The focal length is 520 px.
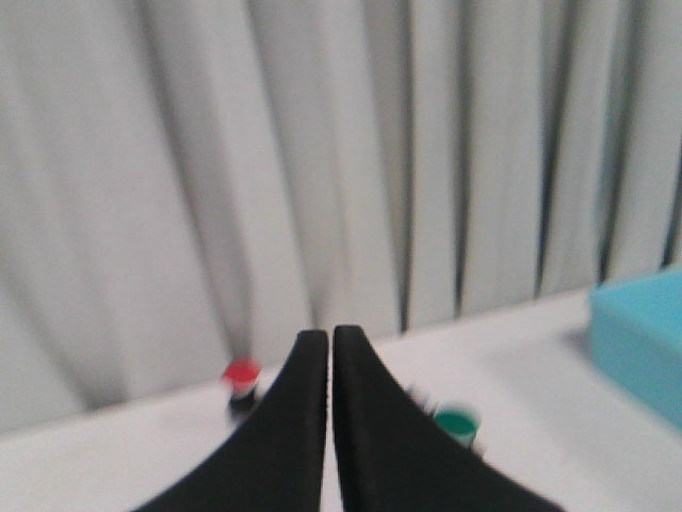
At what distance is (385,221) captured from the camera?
2.062 ft

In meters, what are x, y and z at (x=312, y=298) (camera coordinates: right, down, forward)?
(-0.036, 0.083, 0.661)

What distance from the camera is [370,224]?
0.616 metres

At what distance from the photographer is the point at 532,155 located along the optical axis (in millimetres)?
647

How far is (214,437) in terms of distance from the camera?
0.555m

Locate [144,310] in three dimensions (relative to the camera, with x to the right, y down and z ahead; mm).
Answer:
(-217, 86, 579)

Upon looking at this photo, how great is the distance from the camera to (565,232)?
0.718 meters

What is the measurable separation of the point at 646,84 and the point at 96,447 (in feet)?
2.557

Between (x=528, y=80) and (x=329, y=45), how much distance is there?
0.240 meters

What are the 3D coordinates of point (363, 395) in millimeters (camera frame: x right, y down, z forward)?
(4, 26, 85)

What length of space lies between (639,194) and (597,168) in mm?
95

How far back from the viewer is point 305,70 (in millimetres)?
535

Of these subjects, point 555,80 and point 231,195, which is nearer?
point 231,195

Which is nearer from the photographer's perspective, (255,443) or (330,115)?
(255,443)

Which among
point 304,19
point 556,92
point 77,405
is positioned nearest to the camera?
point 304,19

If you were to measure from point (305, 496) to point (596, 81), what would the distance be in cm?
67.7

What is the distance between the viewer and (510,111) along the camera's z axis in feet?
2.004

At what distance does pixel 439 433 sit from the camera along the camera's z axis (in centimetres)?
7.3

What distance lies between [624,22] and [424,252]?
1.229ft

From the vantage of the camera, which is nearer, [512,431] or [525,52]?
[512,431]

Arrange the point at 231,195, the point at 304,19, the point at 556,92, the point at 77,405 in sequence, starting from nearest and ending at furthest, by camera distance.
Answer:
the point at 304,19, the point at 231,195, the point at 77,405, the point at 556,92

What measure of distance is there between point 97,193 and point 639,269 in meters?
0.753

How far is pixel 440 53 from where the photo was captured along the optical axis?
1.835ft
